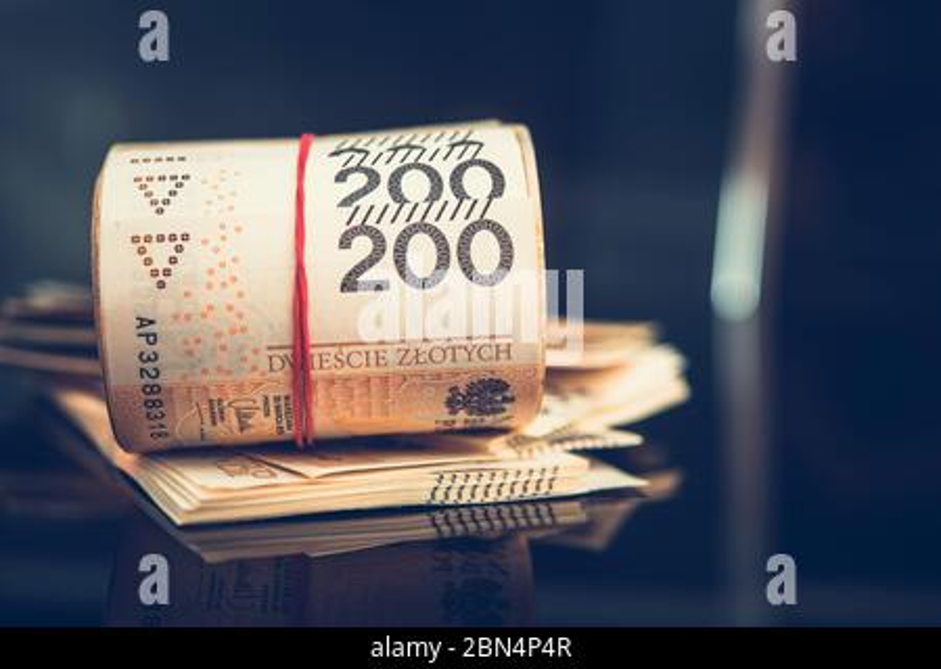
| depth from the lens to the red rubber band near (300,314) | 26.4cm. |
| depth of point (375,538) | 25.7cm. |
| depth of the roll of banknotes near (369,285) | 26.6cm. |
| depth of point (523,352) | 27.0cm. |
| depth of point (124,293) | 26.2cm. |
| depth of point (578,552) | 25.8cm. |
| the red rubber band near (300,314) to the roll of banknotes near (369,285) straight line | 1.2cm. |
